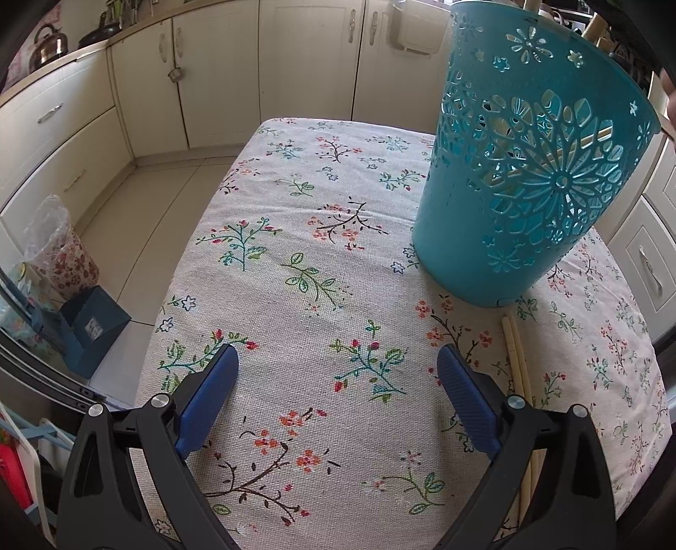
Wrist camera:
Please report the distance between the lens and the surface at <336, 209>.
19.0 centimeters
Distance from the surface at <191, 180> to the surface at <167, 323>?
107.0 centimeters
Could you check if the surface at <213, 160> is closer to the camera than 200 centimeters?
Yes
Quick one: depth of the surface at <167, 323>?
12.1 centimeters
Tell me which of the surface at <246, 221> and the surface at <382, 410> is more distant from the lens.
The surface at <246, 221>
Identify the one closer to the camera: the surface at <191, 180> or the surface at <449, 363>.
The surface at <449, 363>
